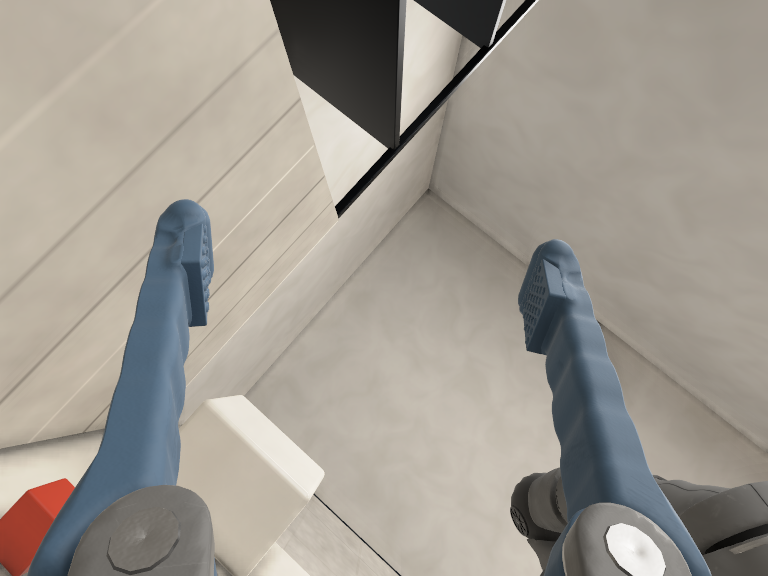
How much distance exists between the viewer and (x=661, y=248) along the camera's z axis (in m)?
2.970

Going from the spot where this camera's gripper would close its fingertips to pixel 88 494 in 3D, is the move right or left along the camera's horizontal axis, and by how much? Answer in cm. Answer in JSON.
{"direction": "left", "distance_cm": 4.4}

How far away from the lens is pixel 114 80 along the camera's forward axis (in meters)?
0.367

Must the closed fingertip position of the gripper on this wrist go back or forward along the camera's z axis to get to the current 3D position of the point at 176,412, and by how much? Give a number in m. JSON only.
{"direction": "back", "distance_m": 0.073}

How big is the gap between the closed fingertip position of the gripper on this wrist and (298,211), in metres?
0.703

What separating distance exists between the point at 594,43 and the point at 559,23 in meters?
0.202

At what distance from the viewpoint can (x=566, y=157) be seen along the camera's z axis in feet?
9.521

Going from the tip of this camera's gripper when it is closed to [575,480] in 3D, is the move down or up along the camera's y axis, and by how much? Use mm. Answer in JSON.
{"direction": "down", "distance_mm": 57}

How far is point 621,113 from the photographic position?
7.637ft

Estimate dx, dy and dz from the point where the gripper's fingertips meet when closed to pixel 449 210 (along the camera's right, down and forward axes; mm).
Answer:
(731, -847, 4648)

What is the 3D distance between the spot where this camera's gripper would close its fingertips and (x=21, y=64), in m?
0.315

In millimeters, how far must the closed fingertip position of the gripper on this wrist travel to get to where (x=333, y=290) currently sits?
4359

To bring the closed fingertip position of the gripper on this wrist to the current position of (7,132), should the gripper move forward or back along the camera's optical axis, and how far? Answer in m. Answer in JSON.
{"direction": "forward", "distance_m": 0.150}

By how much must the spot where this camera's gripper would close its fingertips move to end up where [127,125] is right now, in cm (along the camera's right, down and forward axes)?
(-23.6, -13.9, 23.0)

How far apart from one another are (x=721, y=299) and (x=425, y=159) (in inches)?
98.19

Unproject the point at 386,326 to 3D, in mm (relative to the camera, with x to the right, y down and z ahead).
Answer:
(26, 406, 4580)

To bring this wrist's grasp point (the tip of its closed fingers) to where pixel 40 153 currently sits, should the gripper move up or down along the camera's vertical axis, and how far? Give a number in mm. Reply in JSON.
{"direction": "up", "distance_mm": 97}

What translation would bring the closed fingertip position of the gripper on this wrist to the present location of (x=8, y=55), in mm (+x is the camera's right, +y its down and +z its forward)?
(-251, -144, 118)

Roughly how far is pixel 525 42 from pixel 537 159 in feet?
2.997

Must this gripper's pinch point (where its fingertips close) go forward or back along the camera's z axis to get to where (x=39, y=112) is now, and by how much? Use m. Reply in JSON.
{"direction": "forward", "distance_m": 0.159}
